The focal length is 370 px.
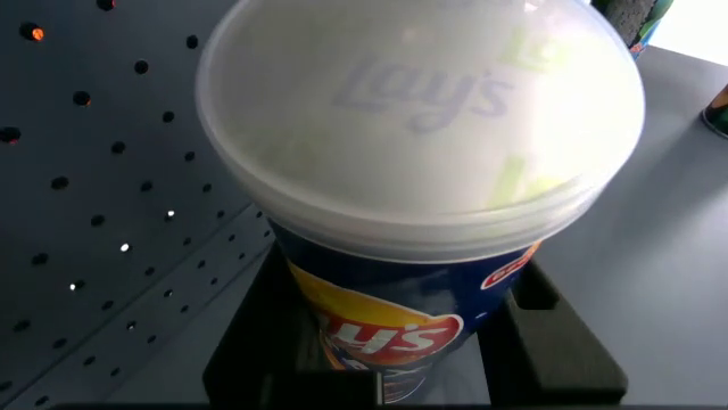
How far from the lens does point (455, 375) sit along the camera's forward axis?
0.225 m

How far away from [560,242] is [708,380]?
0.369 feet

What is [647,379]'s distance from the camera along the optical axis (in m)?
0.217

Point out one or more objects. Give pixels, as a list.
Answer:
- white lid [421, 114]

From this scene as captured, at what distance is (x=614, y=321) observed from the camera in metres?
0.241

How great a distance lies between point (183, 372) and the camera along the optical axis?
24.0 centimetres

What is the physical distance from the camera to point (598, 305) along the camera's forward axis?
0.816ft

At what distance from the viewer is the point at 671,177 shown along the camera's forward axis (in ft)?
1.059

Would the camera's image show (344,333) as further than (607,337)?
No

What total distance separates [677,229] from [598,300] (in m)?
0.101

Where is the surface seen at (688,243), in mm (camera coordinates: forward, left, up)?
(278, -245, -24)

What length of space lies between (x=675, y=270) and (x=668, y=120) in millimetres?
193

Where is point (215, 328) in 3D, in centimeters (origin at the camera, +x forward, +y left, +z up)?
(25.9, 10.2, -8.2)

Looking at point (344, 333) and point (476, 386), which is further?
point (476, 386)

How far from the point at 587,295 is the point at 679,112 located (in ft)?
0.867

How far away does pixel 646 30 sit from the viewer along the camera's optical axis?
1.059 ft

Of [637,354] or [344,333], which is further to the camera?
[637,354]

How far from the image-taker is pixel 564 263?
271 mm
